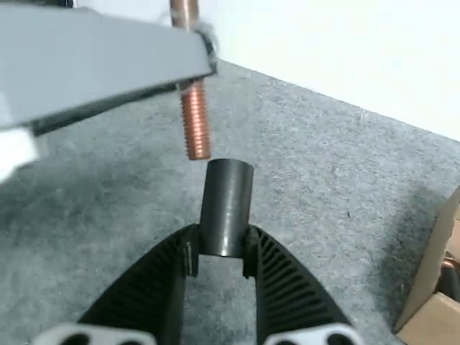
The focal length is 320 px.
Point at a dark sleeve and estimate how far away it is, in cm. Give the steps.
Pixel: (226, 205)
Opposite edges: (220, 256), (230, 159)
Size in the image = √((230 - 220)² + (256 - 159)²) = 98 px
Real size ≈ 3.9 cm
Distance from the camera = focal length × real size / size in the image = 320 × 3.9 / 98 = 12.7 cm
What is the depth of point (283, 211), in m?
0.271
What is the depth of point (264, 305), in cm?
8.9
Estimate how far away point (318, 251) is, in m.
0.243
